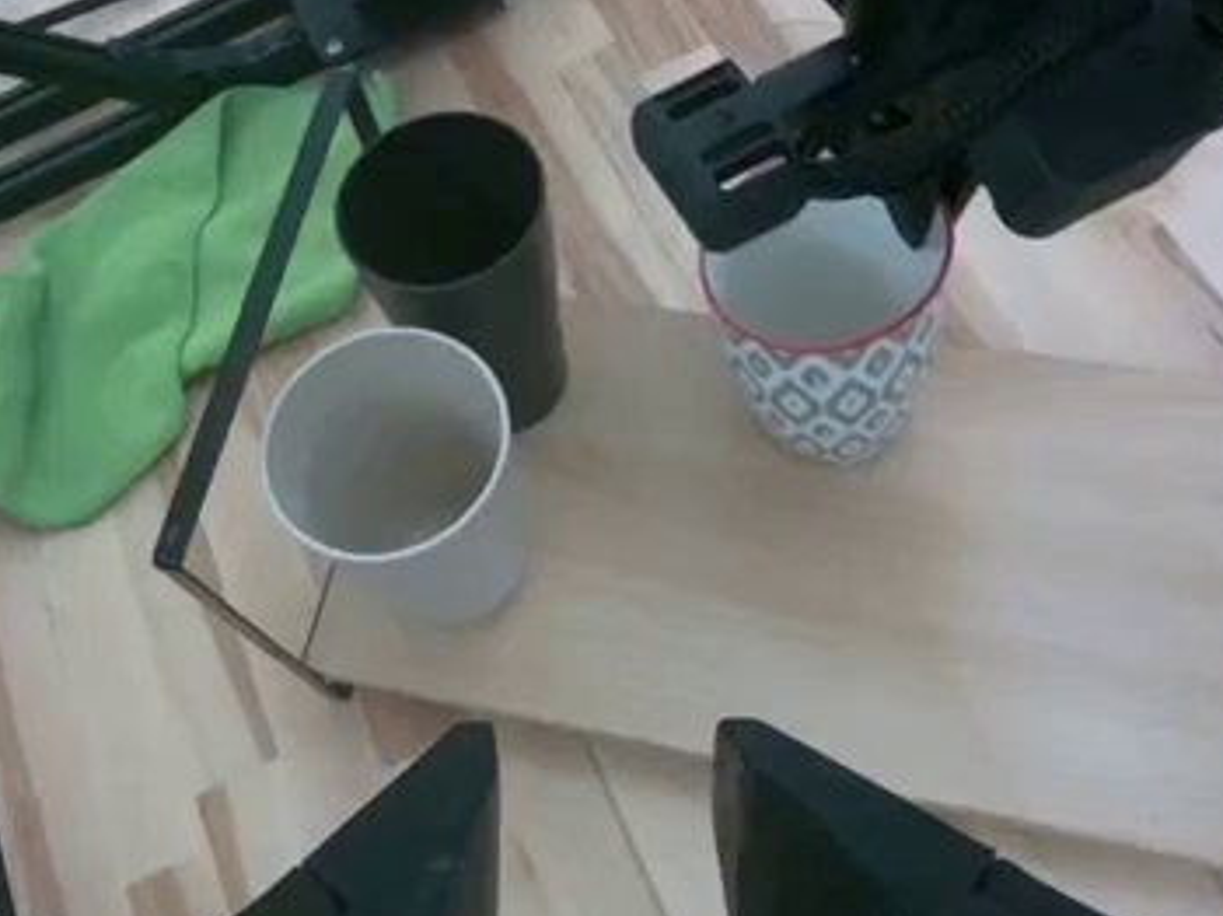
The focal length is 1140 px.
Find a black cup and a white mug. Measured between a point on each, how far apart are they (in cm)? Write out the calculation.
Black cup: at (442, 197), depth ≈ 44.1 cm
White mug: at (822, 295), depth ≈ 41.6 cm
Gap across the image ≈ 14.8 cm
Depth gap = 44.1 - 41.6 = 2.5 cm
Straight-line distance = sqrt(gap across the image^2 + depth gap^2) = sqrt(14.8^2 + 2.5^2) = 15.0 cm
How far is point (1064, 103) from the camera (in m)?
0.279
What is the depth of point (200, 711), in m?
0.543
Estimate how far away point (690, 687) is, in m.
0.459
